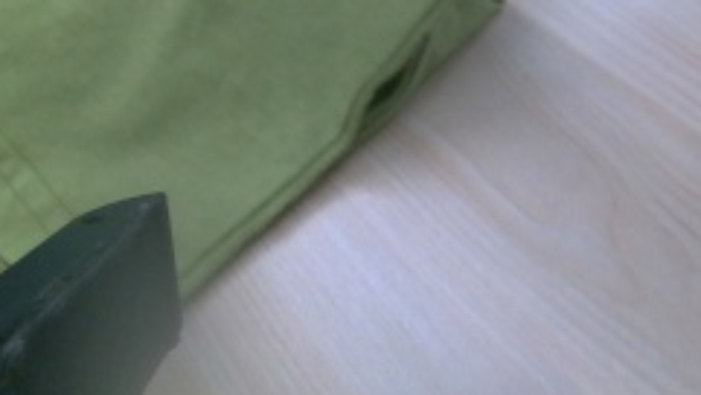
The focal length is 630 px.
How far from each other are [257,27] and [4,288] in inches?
4.83

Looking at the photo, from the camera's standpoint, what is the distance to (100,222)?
0.279 ft

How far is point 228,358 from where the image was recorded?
15.3 cm

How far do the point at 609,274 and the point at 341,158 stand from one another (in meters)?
0.08

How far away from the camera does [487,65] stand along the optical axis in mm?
202

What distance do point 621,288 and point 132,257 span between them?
11.8cm

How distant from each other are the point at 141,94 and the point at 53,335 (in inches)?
4.95

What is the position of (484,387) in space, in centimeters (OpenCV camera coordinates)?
(3.0, 4.3, 14.1)

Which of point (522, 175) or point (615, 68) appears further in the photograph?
point (615, 68)

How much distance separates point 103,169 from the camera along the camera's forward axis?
0.587 ft

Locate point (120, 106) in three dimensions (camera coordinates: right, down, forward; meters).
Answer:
(-0.063, -0.026, 0.182)

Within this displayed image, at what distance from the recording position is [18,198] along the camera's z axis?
17.5cm

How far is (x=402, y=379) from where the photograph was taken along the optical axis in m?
0.14

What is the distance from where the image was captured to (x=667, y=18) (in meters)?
0.21

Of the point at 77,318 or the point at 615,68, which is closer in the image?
the point at 77,318

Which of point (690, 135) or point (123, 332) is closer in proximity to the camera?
point (123, 332)

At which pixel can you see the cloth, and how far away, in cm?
[132,15], 18.4 cm

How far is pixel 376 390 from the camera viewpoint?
144 millimetres
